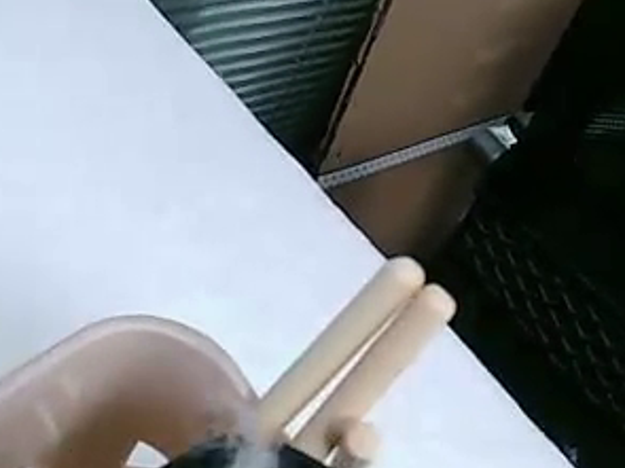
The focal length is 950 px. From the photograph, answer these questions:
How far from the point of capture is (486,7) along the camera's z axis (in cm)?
114.7

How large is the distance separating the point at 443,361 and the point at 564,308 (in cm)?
30.3

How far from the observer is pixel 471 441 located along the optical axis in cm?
37.4

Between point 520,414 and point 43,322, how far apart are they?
19.9 centimetres

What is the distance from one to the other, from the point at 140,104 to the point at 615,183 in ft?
1.149

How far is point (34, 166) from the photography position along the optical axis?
370 mm

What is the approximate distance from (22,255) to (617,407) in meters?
0.461

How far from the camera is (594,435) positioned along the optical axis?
67.1 centimetres

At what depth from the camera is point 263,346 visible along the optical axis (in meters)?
0.360

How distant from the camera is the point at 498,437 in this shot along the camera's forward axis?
1.254 ft

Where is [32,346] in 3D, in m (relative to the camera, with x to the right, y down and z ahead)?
(-0.093, 0.037, 0.315)

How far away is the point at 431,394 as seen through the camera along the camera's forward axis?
0.381 metres

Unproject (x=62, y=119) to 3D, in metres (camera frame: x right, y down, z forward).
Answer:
(-0.102, -0.047, 0.393)

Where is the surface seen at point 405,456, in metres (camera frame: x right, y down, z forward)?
(0.035, 0.084, 0.355)

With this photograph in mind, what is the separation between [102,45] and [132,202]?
9.5 cm

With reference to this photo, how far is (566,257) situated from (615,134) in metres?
0.089

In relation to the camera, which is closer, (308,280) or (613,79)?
(308,280)

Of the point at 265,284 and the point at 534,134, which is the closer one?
the point at 265,284

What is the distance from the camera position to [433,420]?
1.223ft

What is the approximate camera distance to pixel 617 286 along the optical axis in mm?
646

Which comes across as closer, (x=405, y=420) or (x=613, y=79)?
(x=405, y=420)
